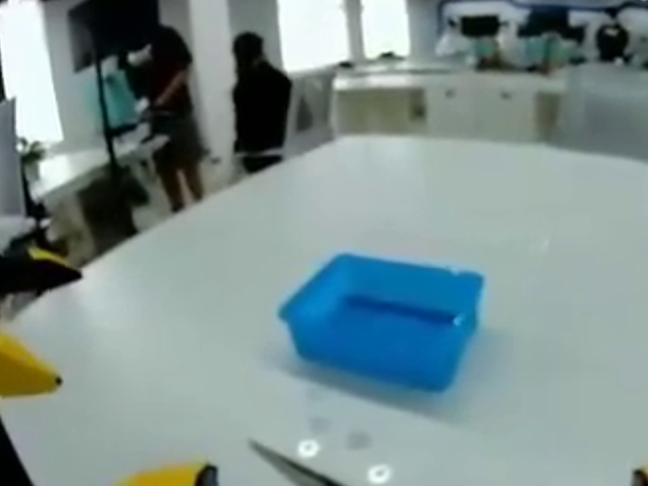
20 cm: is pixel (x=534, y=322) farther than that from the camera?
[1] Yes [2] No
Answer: [1]
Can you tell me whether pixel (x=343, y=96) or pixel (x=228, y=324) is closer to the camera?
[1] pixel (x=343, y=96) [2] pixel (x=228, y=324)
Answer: [2]
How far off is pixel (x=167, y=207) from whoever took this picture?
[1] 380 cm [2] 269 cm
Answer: [2]
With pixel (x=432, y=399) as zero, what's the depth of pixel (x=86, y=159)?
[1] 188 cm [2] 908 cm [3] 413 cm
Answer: [1]
